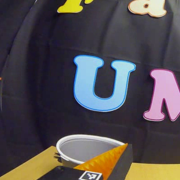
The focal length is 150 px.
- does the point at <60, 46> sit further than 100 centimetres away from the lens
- Nope
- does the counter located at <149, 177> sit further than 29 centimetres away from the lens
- Yep
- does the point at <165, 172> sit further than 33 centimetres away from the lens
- Yep
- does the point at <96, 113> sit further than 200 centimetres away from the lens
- Nope
